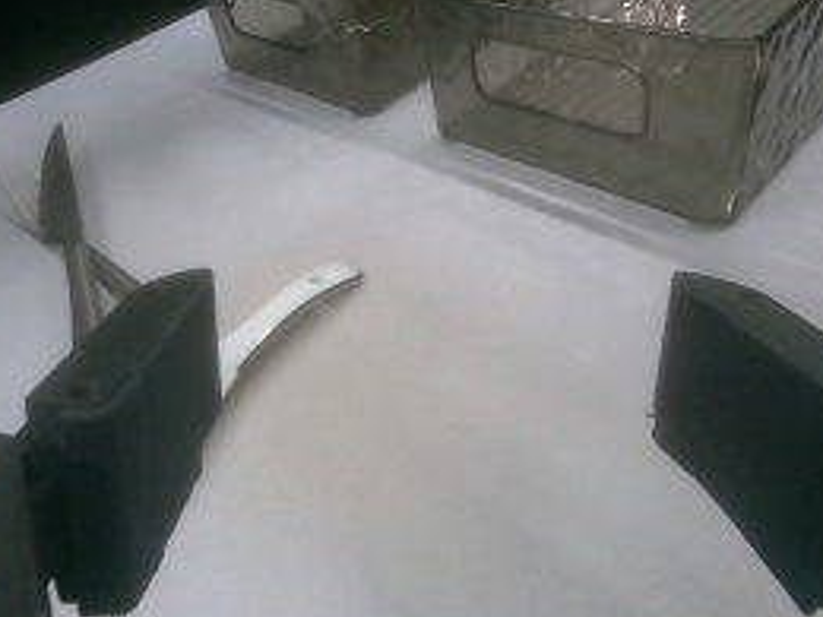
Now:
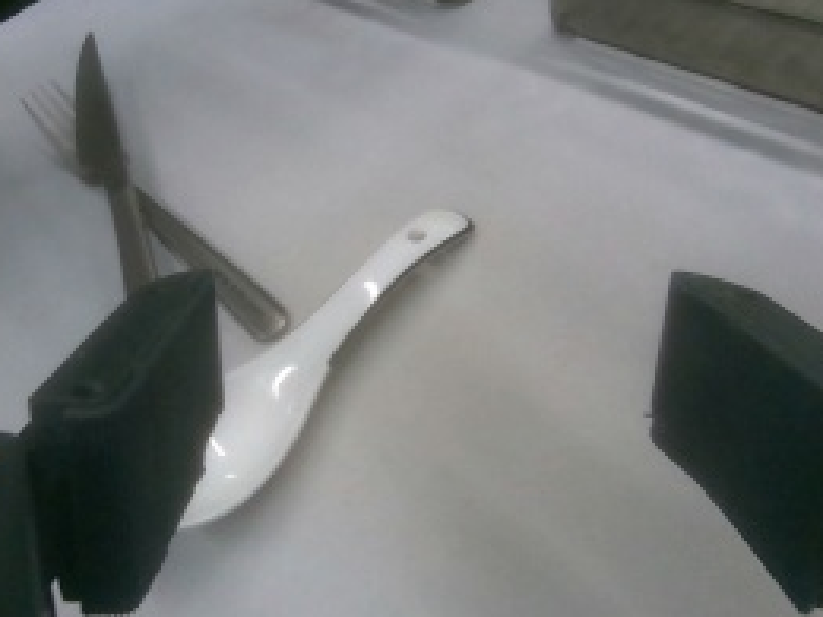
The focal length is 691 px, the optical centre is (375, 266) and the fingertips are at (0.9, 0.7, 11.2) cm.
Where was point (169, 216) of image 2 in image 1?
[116, 269]
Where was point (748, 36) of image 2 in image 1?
[575, 142]
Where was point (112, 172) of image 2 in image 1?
[68, 233]
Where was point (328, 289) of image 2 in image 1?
[241, 323]
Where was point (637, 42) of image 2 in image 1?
[501, 146]
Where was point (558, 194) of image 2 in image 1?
[431, 253]
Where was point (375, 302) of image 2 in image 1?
[275, 325]
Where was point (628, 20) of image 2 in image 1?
[493, 130]
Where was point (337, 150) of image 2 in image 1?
[259, 220]
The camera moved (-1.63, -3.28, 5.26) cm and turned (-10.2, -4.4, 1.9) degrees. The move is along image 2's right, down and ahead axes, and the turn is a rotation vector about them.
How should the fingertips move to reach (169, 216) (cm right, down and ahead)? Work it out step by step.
In image 1: (116, 269)
Lens distortion: small
Without the rotation = (116, 269) rotated by (10.2, 4.4, -1.9) degrees = (170, 154)
Parallax in y = 154 - 216 = -62 px
Pixels from centre = 154 - 266 = -112 px
Depth = (focal length * move down - pixels from centre * move ahead) / parallax = (691 * (-3.28) - (-112) * 5.26) / (-62) = (-2266.48 - (-589.12)) / (-62) = -1677.36 / (-62) = 27.1 cm
Right of the camera = (x - centre x) * depth / focal length = (169 - 375) * 27.1 / 691 = -8.1 cm
Down from the camera = (y - centre y) * depth / focal length = (216 - 266) * 27.1 / 691 = -2.0 cm
From the fingertips = (right, down, depth) - fingertips = (-8.1, -2.0, 27.1) - (0.9, 0.7, 11.2) = (-9.0, -2.7, 15.9) cm
If I closed now, would that point be between the fingertips? no
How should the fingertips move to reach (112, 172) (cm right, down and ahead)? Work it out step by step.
In image 1: (68, 233)
Lens distortion: small
Without the rotation = (68, 233) rotated by (10.2, 4.4, -1.9) degrees = (121, 120)
Parallax in y = 120 - 172 = -52 px
Pixels from centre = 120 - 266 = -146 px
Depth = (focal length * move down - pixels from centre * move ahead) / parallax = (691 * (-3.28) - (-146) * 5.26) / (-52) = (-2266.48 - (-767.96)) / (-52) = -1498.52 / (-52) = 28.8 cm
Right of the camera = (x - centre x) * depth / focal length = (112 - 375) * 28.8 / 691 = -11.0 cm
Down from the camera = (y - centre y) * depth / focal length = (172 - 266) * 28.8 / 691 = -3.9 cm
From the fingertips = (right, down, depth) - fingertips = (-11.0, -3.9, 28.8) - (0.9, 0.7, 11.2) = (-11.9, -4.6, 17.6) cm
If I closed now, would that point be between the fingertips? no
